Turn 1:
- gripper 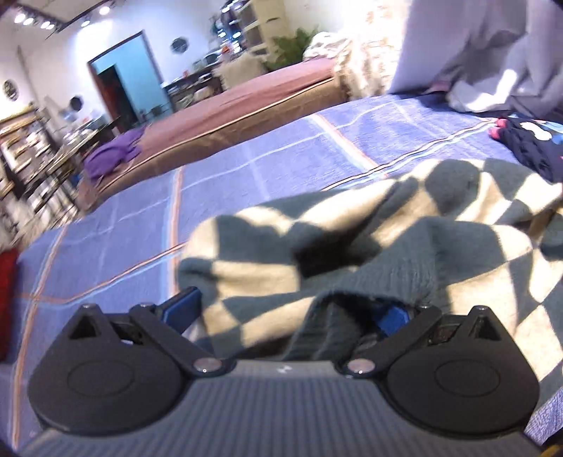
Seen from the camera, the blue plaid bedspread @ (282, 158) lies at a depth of 43.8 cm.
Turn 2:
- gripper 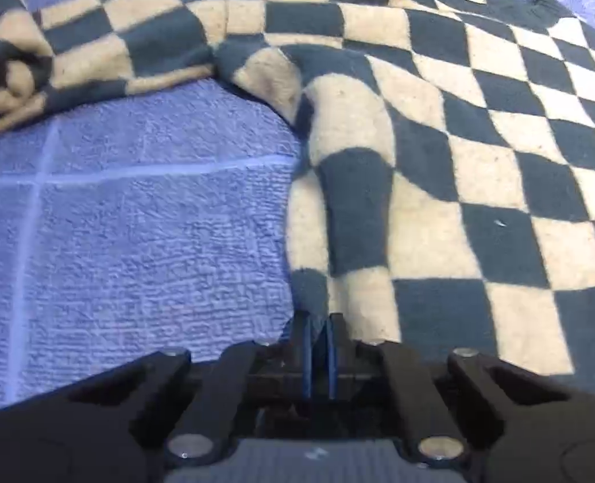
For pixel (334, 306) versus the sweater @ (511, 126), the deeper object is the sweater @ (511, 126).
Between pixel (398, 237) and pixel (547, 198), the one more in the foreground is pixel (398, 237).
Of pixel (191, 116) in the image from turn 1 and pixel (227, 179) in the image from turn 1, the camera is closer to pixel (227, 179) in the image from turn 1.
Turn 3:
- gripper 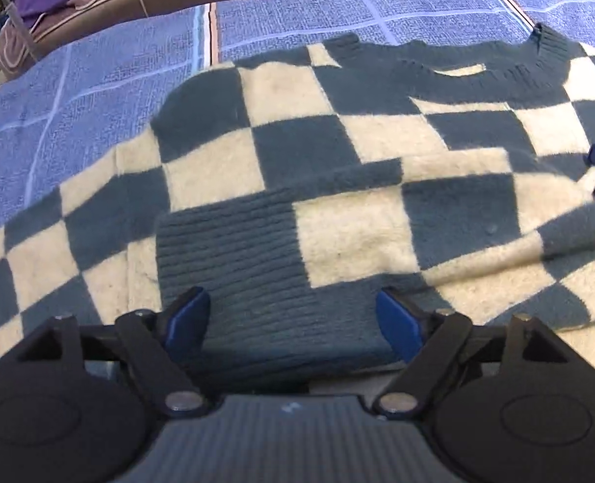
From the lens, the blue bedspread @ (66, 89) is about 28.0 cm away.
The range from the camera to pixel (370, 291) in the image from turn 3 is 15.3 cm.
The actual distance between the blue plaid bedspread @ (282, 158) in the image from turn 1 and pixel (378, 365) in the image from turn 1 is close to 40.9 cm.
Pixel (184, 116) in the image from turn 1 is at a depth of 105.8 cm.
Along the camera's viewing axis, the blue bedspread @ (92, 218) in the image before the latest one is 18.9 cm out.
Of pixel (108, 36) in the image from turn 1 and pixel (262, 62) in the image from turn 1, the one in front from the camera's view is pixel (262, 62) in the image from turn 1.
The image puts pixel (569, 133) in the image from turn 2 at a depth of 26.6 cm.
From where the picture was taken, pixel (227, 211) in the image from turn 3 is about 18.2 cm away.
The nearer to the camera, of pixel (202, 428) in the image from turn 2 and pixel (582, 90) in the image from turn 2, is pixel (202, 428) in the image from turn 2.
